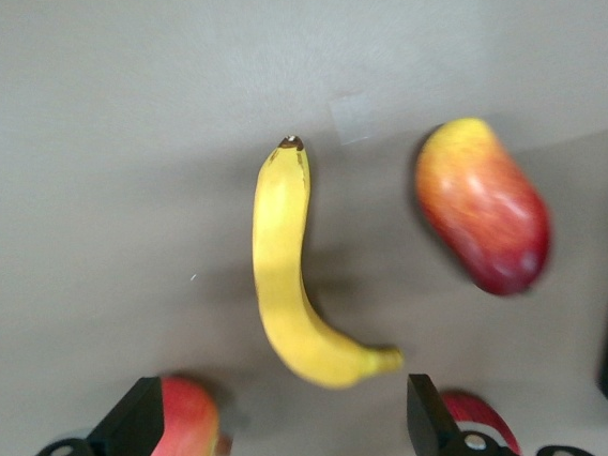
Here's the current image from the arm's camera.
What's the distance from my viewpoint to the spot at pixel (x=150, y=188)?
The camera is 289 millimeters from the spot at pixel (x=150, y=188).
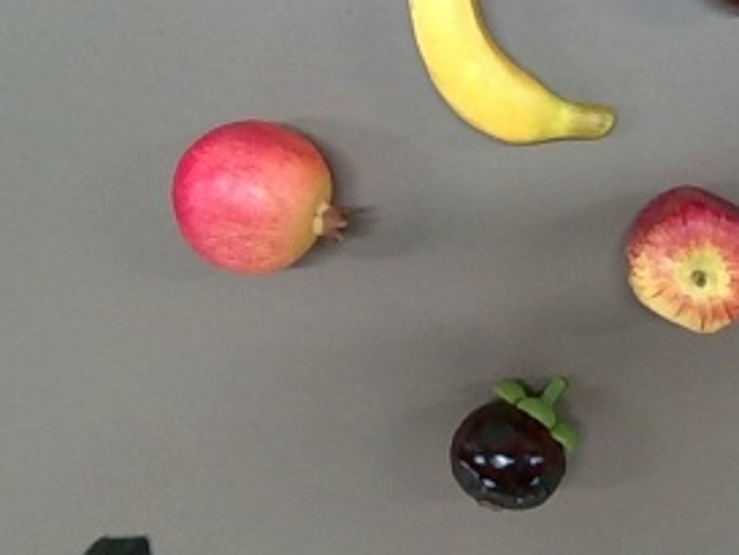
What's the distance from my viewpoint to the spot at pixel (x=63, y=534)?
The camera is 680 millimeters from the spot at pixel (x=63, y=534).
